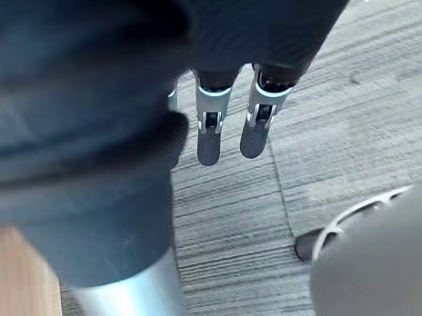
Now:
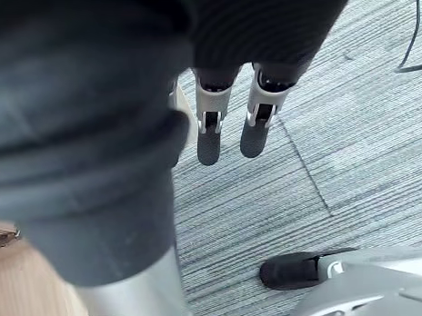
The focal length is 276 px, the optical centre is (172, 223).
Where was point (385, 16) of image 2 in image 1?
[407, 39]
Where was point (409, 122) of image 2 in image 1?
[396, 165]
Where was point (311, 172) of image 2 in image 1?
[285, 199]
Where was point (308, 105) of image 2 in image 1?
[299, 127]
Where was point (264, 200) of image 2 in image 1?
[235, 216]
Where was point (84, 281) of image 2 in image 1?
on the gripper
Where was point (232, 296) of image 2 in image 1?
[188, 302]
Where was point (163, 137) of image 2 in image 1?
on the gripper
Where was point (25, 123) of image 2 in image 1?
on the gripper
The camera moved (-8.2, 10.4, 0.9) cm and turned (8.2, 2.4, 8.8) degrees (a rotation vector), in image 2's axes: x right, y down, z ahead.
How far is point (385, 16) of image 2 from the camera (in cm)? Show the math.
Same point in image 1: (407, 39)
Lens distortion: small
Corrected for the turn = (407, 39) rotated by (-8.2, -2.4, -8.8) degrees = (345, 68)
Parallax in y = 68 − 16 = 52 px
Pixels from centre = 68 − 223 = -155 px
Depth = (focal length × move down − pixels from centre × move ahead) / parallax = (276 × 10.4 − (-155) × 0.9) / 52 = (2870.4 − (-139.5)) / 52 = 3009.9 / 52 = 57.9 cm
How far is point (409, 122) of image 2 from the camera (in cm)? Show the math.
Same point in image 1: (396, 165)
Lens distortion: small
Corrected for the turn = (396, 165) rotated by (-8.2, -2.4, -8.8) degrees = (364, 176)
Parallax in y = 176 − 122 = 54 px
Pixels from centre = 176 − 223 = -47 px
Depth = (focal length × move down − pixels from centre × move ahead) / parallax = (276 × 10.4 − (-47) × 0.9) / 54 = (2870.4 − (-42.3)) / 54 = 2912.7 / 54 = 53.9 cm
